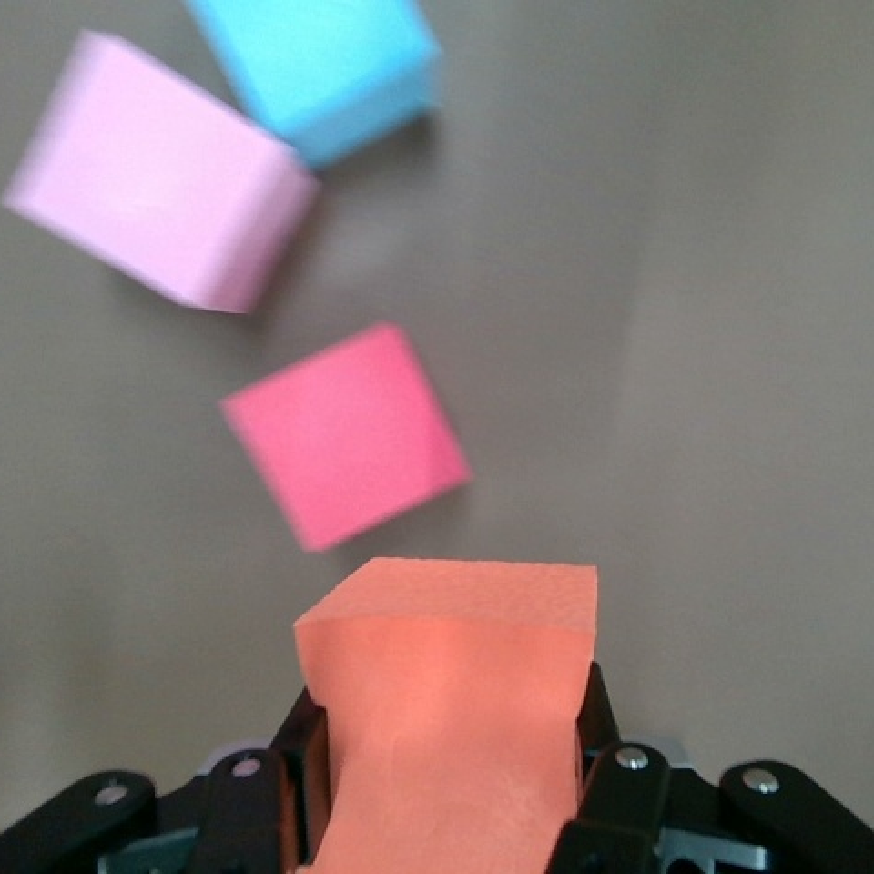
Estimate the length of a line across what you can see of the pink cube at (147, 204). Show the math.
Real span ≈ 6.1 cm
Edges: (114, 265), (209, 95)
Span in the image = √((209 - 114)² + (265 - 95)²) = 195 px
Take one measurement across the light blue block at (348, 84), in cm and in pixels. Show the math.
Real span ≈ 7.1 cm
Edges: (232, 84), (436, 84)
Span in the image = 436 - 232 = 204 px
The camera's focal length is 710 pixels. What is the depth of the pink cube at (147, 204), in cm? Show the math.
Depth = focal length · real span / span in the image = 710 · 6.1 / 195 = 22.2 cm
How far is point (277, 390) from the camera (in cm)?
23.6
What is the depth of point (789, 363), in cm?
31.5
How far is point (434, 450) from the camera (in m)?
0.24
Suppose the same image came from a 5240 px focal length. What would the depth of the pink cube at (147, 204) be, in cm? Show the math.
Depth = focal length · real span / span in the image = 5240 · 6.1 / 195 = 163.9 cm
